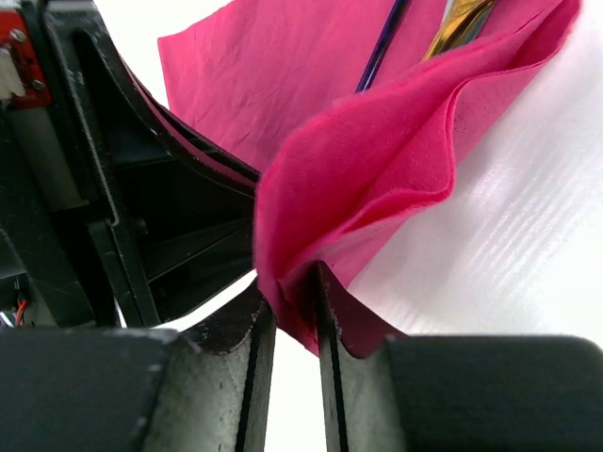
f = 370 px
what is distance of the spot at column 250, row 168 to the camera
Roughly is fine.
The depth is 0.17 meters.
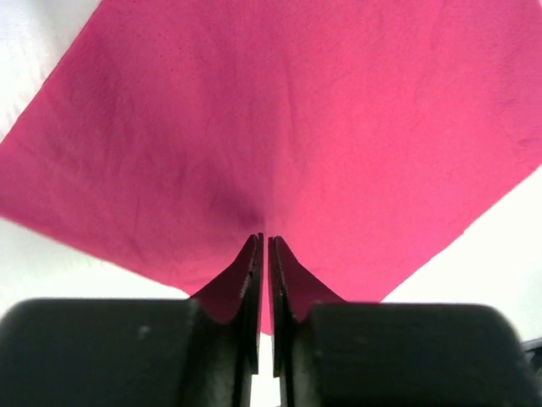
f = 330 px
what is distance of the spot at column 259, row 91 to the camera
Roughly is fine.
The depth is 0.12 meters.
